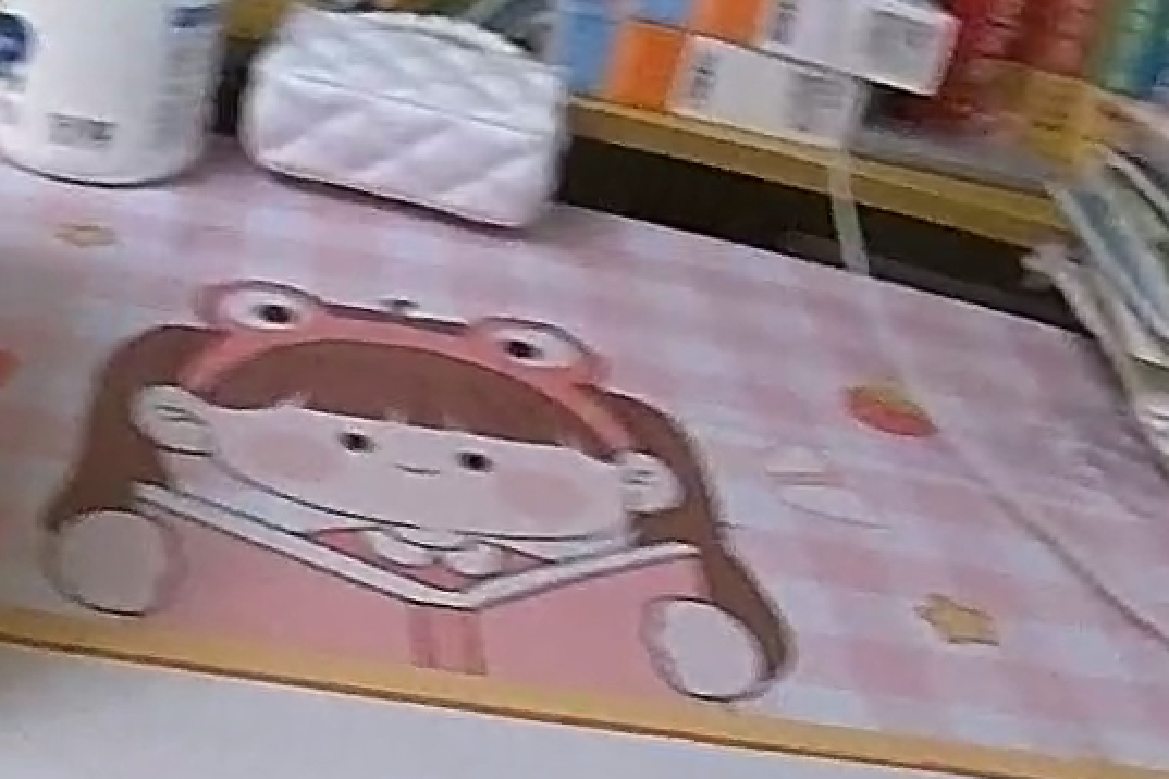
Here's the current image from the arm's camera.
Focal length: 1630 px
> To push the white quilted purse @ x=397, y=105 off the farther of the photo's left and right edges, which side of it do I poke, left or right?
left
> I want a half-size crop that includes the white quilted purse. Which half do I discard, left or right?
right
